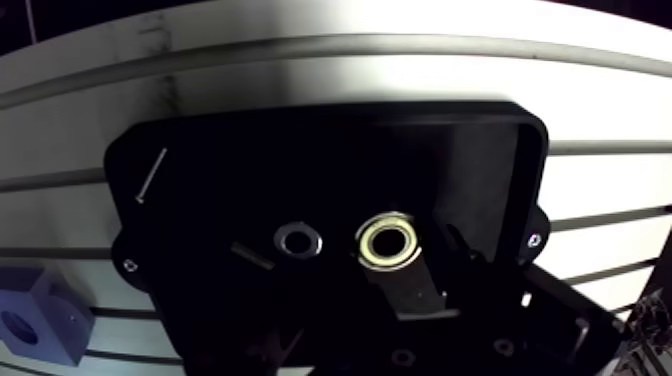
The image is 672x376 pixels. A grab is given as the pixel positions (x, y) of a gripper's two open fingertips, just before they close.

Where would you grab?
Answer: [[268, 92], [282, 143]]

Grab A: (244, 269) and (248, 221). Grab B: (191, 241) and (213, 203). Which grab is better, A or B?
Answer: A

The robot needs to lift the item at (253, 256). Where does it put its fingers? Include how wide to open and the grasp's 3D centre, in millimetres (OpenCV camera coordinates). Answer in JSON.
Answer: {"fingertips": [[238, 265], [262, 228]], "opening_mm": 26, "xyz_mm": [-35, 27, 186]}

